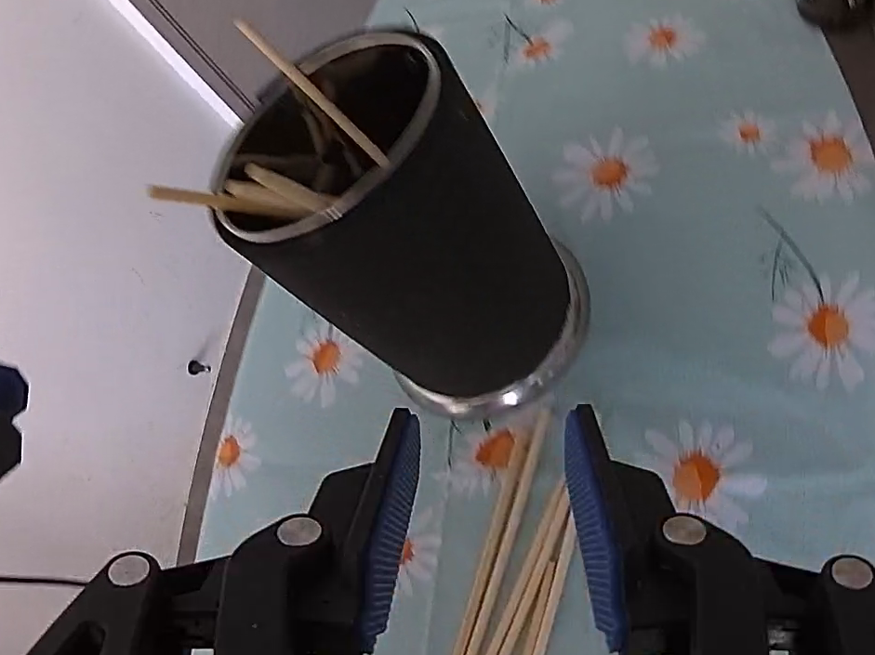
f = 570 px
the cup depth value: 19.0 cm
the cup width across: 9.6 cm
